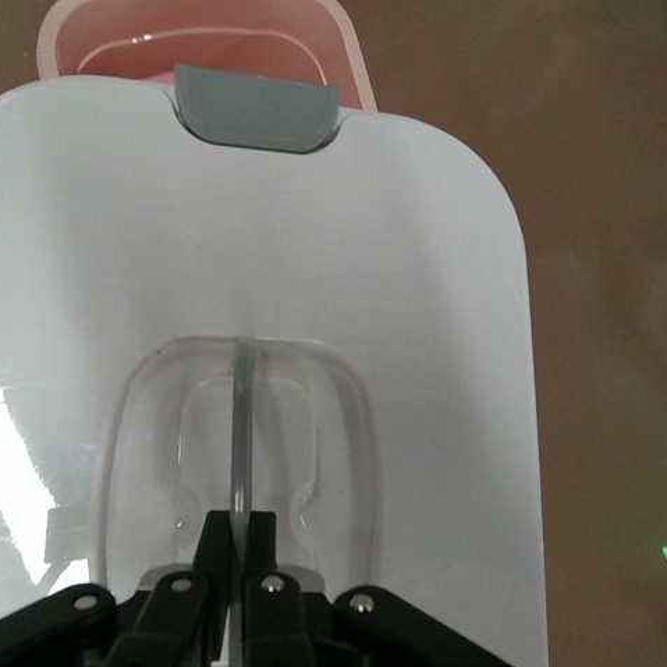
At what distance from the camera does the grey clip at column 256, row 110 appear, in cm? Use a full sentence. The grey clip at column 256, row 110 is at a depth of 20.6 cm.
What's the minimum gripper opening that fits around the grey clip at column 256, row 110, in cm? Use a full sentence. The width of the grey clip at column 256, row 110 is 2.8 cm.
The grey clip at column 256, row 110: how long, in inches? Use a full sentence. The estimated length of the grey clip at column 256, row 110 is 2.5 in.
